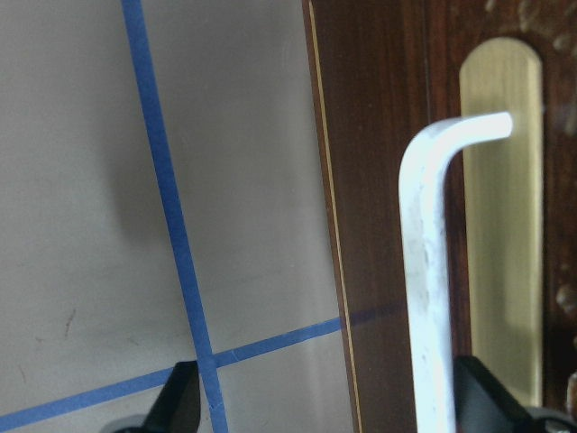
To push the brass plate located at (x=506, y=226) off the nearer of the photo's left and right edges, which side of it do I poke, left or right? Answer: Left.
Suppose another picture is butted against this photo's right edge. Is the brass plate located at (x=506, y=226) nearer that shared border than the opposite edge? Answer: Yes.
